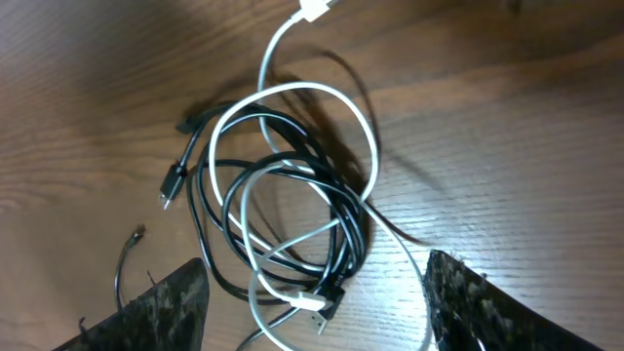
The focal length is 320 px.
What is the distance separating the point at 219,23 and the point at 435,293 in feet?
0.66

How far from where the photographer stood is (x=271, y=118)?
0.624ft

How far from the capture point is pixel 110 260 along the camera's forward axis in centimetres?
34.6

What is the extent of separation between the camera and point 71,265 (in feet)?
1.28

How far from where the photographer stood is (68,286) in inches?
16.20

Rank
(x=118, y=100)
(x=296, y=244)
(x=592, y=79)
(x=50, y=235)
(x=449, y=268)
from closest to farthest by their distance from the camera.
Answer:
(x=449, y=268) → (x=592, y=79) → (x=296, y=244) → (x=118, y=100) → (x=50, y=235)

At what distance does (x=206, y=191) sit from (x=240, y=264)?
2.55 inches

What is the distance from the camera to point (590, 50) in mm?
130

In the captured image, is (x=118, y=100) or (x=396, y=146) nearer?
(x=396, y=146)

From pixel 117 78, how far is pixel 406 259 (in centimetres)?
26.9

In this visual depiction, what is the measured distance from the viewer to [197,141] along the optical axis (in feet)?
0.80

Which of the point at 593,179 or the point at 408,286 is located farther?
the point at 408,286

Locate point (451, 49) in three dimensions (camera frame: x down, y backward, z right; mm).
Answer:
(-60, -152, 69)

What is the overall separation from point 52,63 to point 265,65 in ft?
0.83

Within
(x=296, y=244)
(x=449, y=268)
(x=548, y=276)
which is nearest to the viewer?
(x=449, y=268)

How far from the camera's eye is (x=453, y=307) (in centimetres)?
7.5

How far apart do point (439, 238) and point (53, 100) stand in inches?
14.97

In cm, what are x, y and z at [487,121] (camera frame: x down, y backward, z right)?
(-2.6, -15.3, 8.6)

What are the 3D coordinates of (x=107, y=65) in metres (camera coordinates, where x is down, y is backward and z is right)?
(-0.093, -0.268, -0.172)

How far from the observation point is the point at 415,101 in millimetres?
165

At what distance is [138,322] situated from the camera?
0.202ft

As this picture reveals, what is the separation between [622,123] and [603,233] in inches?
1.96

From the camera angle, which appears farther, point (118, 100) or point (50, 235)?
point (50, 235)
